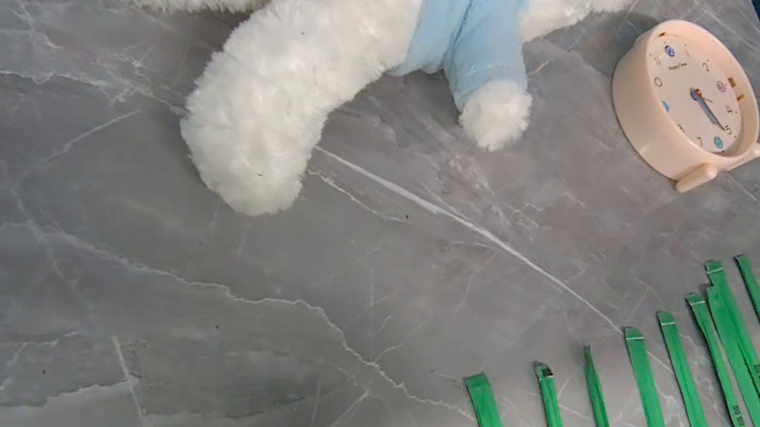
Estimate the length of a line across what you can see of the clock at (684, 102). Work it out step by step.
Real size ~ 12.2 cm
Opposite edges: (649, 31), (719, 172)
Apparent size = sqrt((719 - 649)**2 + (172 - 31)**2) = 157 px
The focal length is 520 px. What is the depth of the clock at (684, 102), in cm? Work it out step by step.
Depth = focal length * real size / apparent size = 520 * 12.2 / 157 = 40.4 cm
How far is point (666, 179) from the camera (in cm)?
43.2
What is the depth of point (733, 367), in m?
0.40
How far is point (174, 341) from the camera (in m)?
0.26
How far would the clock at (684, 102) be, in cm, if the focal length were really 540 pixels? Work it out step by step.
Depth = focal length * real size / apparent size = 540 * 12.2 / 157 = 42.0 cm
